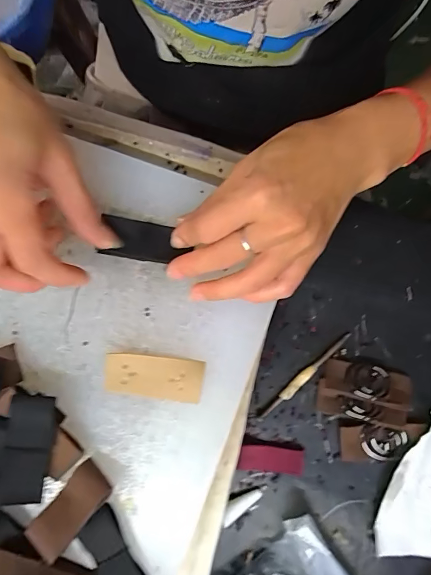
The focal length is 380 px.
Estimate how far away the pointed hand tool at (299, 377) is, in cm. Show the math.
Edges: (261, 418), (348, 332)
Physical size across the view ~ 9.3 cm
Size in pixels = sqrt((348 - 261)**2 + (418 - 332)**2) = 122 px
Depth = focal length * physical size / size in pixels = 380 * 9.3 / 122 = 29.0 cm
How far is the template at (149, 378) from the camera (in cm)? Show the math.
Edges: (105, 369), (202, 383)
Physical size across the view ~ 6.4 cm
Size in pixels = sqrt((202 - 105)**2 + (383 - 369)**2) = 98 px
Depth = focal length * physical size / size in pixels = 380 * 6.4 / 98 = 24.8 cm
